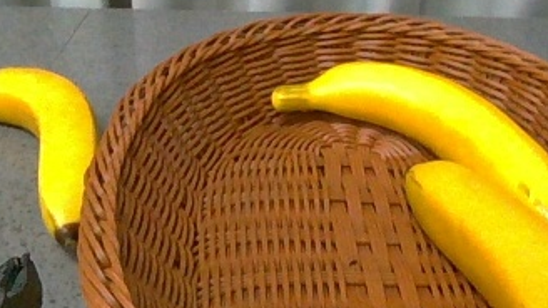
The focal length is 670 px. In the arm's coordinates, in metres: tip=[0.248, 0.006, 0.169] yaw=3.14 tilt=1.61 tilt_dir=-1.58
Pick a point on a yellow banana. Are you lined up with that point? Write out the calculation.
Yellow banana: at (413, 102)
Where the gripper would land, going straight down: below the picture
Offset right in the picture ~ 0.094 m
Offset up in the picture ~ 0.272 m
Picture right, in the arm's axes = (cos(yaw), sin(yaw)) = (cos(3.14), sin(3.14)) = (-1.000, 0.002)
Picture up, in the arm's axes = (-sin(yaw), cos(yaw)) = (-0.002, -1.000)
Move = offset right * picture right + offset up * picture up = 0.094 * (-1.000, 0.002) + 0.272 * (-0.002, -1.000) = (-0.095, -0.272) m
Target = tip + move = (0.248, 0.006) + (-0.095, -0.272) = (0.153, -0.266) m
Distance to move = sqrt((-0.095)**2 + (-0.272)**2) = 0.288 m
Lined up (within 0.02 m)? 0.288 >= 0.02, so no
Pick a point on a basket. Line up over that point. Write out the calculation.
Basket: at (273, 300)
Where the gripper would land, going straight down: below the picture
Offset right in the picture ~ 0.006 m
Offset up in the picture ~ 0.146 m
Picture right, in the arm's axes = (cos(yaw), sin(yaw)) = (cos(3.14), sin(3.14)) = (-1.000, 0.002)
Picture up, in the arm's axes = (-sin(yaw), cos(yaw)) = (-0.002, -1.000)
Move = offset right * picture right + offset up * picture up = 0.006 * (-1.000, 0.002) + 0.146 * (-0.002, -1.000) = (-0.006, -0.146) m
Target = tip + move = (0.248, 0.006) + (-0.006, -0.146) = (0.242, -0.140) m
Distance to move = sqrt((-0.006)**2 + (-0.146)**2) = 0.146 m
Already lined up (within 0.02 m)? 0.146 >= 0.02, so no
